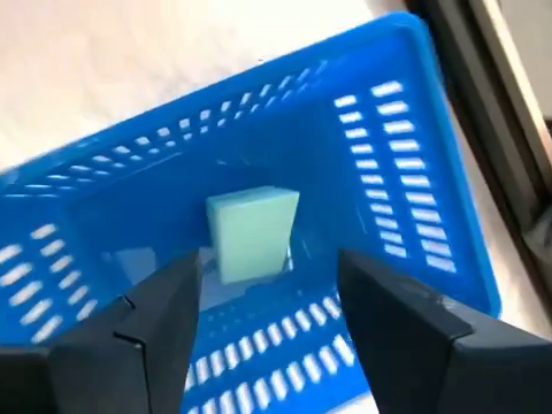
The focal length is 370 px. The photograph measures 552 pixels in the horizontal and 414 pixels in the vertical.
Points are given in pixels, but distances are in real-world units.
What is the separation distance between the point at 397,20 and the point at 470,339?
94 mm

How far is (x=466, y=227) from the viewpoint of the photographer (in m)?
0.143

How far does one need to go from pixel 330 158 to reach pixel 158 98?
0.083 metres

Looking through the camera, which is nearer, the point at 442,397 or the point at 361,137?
the point at 442,397

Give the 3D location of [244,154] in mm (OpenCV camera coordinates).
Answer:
(-15, -24, 169)

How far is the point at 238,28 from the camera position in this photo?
0.166 m

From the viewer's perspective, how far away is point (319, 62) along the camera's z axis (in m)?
0.116

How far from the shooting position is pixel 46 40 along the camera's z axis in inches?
5.79

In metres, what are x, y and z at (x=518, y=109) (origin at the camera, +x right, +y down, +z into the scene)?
(0.118, -0.048, 0.192)

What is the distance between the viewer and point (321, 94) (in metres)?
0.167

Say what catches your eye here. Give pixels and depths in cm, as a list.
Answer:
- mint block (251, 235): 15.2 cm
- blue bin (382, 137): 15.9 cm

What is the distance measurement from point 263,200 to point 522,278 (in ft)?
0.556

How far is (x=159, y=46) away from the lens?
15.9cm

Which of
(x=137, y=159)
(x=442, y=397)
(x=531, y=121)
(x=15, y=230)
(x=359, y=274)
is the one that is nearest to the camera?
(x=442, y=397)

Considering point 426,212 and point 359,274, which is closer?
point 359,274

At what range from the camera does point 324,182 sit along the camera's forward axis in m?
0.180

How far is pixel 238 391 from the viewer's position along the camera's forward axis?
15.2 centimetres
